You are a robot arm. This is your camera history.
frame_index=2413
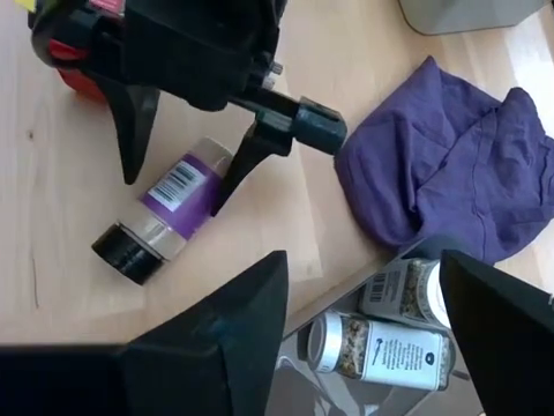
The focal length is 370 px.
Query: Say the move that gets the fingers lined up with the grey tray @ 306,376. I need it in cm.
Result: left by 2.8 centimetres, down by 17.7 centimetres
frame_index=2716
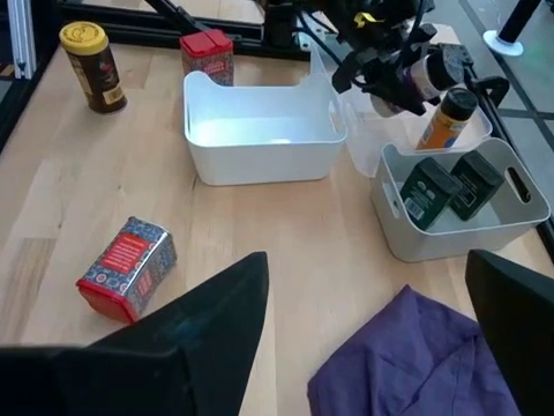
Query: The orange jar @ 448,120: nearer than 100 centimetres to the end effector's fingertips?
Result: yes
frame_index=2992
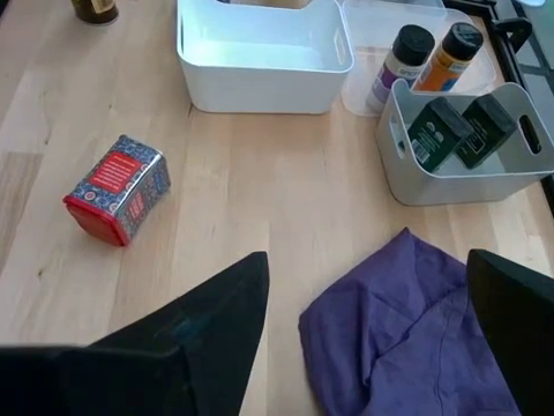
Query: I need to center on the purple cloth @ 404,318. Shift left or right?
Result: right
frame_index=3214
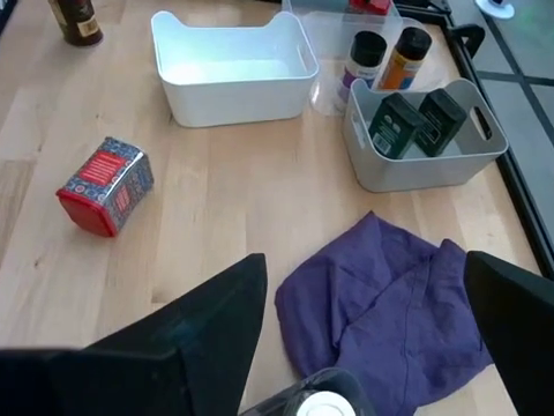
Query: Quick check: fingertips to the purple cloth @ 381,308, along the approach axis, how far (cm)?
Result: 24.4 centimetres
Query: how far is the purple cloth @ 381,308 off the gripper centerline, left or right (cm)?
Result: right by 4.7 centimetres
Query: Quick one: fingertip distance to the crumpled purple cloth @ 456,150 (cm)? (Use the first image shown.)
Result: 29.7 centimetres
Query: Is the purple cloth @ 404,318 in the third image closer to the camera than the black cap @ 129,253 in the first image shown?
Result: no
